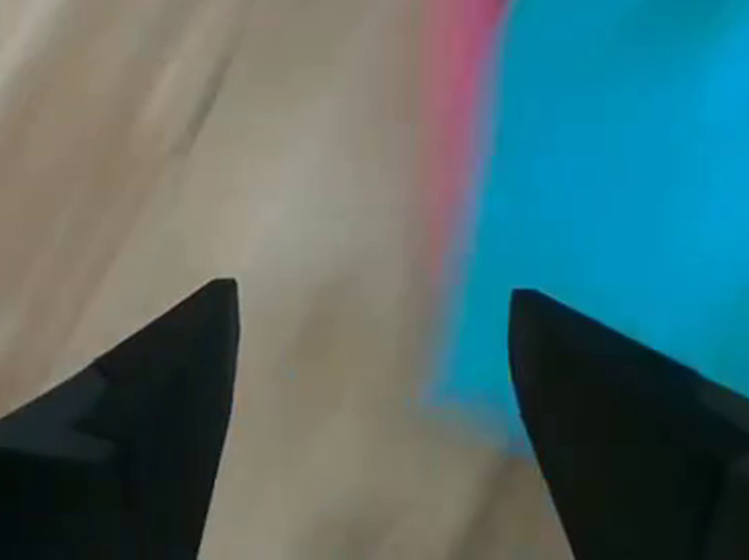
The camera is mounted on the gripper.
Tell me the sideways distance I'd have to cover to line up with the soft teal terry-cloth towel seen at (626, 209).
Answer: Maybe 7.8 cm to the right.
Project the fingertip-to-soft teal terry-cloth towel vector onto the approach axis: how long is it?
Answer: Roughly 7.8 cm.
